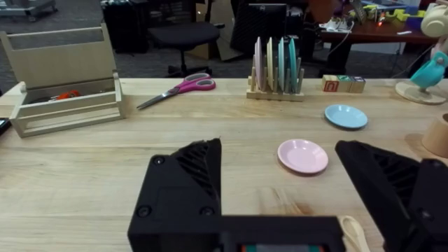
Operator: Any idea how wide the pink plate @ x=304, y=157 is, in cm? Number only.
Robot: 7.9
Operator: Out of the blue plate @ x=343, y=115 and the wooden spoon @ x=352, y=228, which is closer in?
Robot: wooden spoon
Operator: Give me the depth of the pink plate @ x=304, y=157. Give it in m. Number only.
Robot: 0.418
